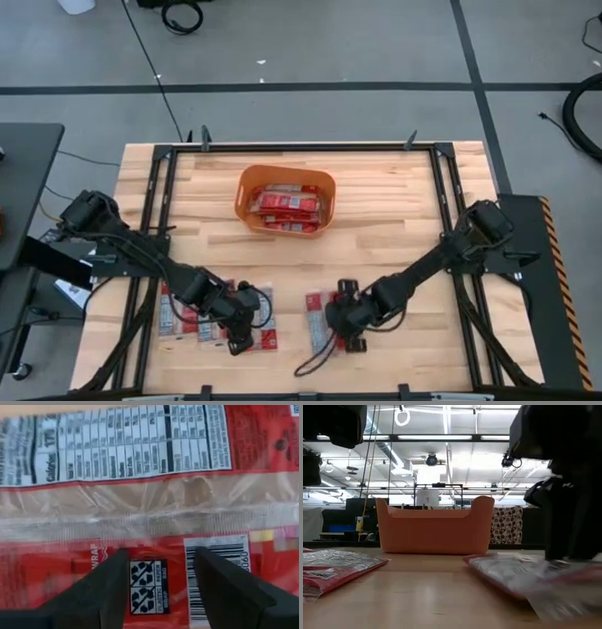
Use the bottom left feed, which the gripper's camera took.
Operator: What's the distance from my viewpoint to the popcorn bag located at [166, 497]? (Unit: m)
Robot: 0.110 meters
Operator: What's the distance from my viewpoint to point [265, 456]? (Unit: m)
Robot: 0.108 meters
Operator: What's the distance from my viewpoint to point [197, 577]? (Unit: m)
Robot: 0.103 meters
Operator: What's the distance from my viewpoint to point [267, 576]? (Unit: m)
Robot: 0.104 meters
